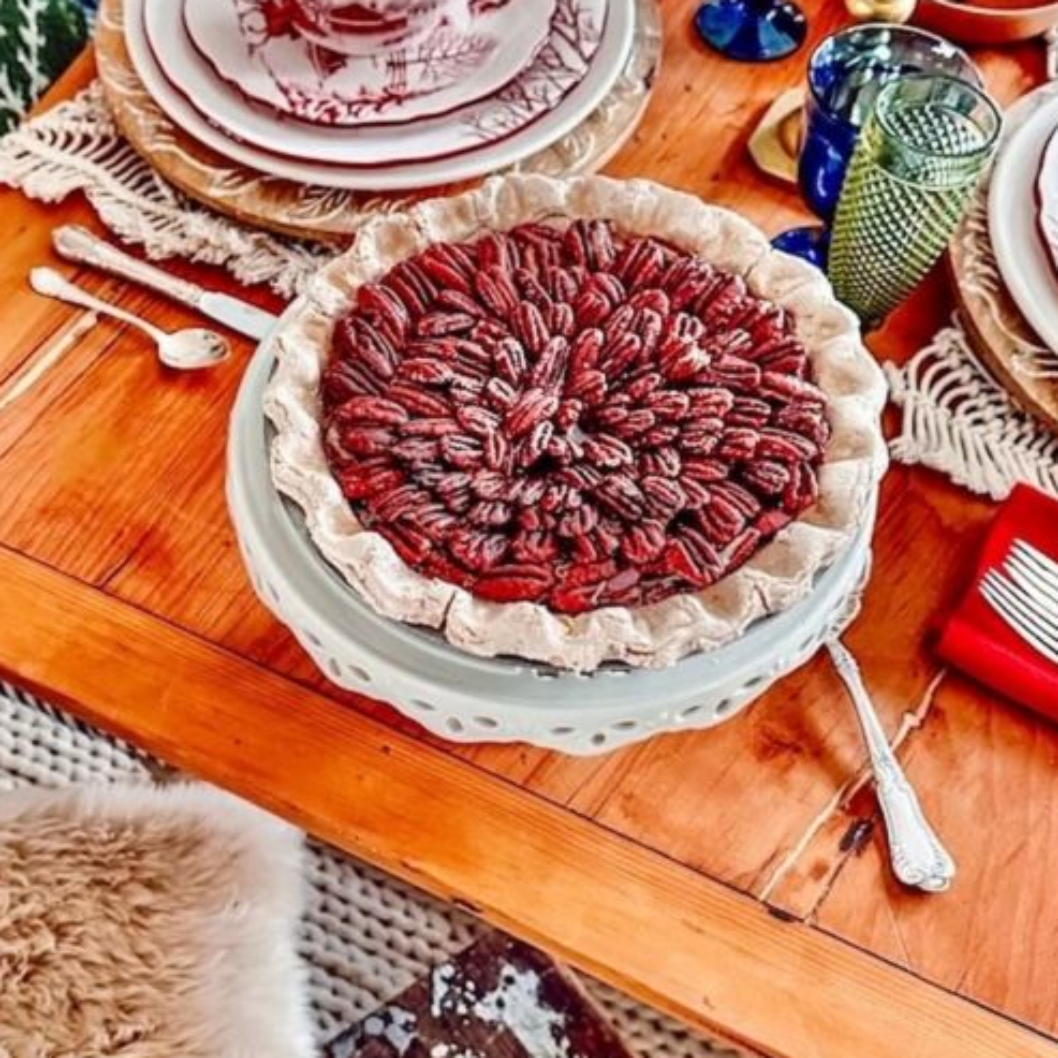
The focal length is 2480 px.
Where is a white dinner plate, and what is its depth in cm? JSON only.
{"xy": [419, 147], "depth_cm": 136.5}
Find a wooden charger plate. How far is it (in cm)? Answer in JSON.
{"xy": [333, 204], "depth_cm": 137.5}
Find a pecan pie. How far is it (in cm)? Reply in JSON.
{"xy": [578, 419], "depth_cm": 115.2}
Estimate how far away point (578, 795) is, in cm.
120.7
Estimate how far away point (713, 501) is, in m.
1.130
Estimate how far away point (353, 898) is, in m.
1.941
